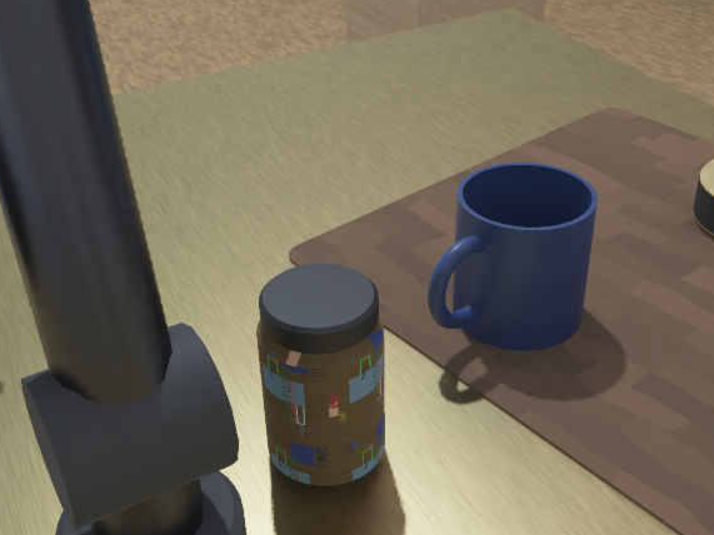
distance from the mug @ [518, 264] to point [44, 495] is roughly 28 cm
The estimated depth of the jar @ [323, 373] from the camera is 44 cm.
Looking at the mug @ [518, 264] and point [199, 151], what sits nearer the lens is the mug @ [518, 264].
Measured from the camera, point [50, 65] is 32 cm away.
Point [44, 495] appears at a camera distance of 49 cm.
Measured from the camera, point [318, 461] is 47 cm away.
